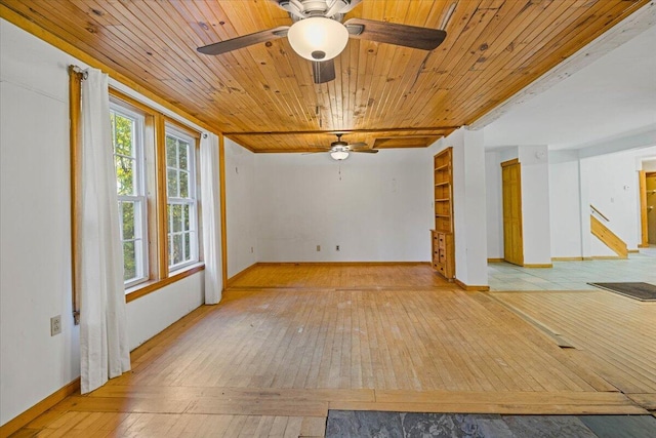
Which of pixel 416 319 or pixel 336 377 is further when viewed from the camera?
pixel 416 319

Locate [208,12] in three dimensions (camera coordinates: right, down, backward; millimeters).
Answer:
(-737, -1272, -1924)

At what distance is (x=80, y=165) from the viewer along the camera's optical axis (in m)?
2.31

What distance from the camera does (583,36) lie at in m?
2.30

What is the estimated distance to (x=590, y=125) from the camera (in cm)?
505

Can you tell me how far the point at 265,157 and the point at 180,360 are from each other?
5.03 metres

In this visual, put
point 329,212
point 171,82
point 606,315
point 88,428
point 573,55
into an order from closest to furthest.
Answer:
point 88,428, point 573,55, point 171,82, point 606,315, point 329,212

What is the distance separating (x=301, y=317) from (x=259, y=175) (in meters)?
4.19

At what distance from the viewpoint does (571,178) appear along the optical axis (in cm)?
695

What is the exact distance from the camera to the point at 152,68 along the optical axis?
269 centimetres

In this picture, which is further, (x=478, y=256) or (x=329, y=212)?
(x=329, y=212)

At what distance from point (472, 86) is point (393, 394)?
117 inches

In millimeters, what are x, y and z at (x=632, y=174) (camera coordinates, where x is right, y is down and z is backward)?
(7332, -1060, -7492)

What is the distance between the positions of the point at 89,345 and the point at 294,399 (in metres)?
1.54

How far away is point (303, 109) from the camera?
3869mm

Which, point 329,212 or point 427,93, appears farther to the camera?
point 329,212

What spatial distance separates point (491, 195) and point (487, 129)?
2.44m

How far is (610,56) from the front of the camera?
108 inches

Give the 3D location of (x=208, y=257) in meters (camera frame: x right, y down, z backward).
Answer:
(-1.65, 0.54, -4.30)

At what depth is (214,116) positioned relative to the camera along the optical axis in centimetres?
411

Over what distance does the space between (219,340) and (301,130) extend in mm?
3265

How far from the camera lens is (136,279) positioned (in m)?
3.19

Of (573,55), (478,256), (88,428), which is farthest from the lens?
(478,256)
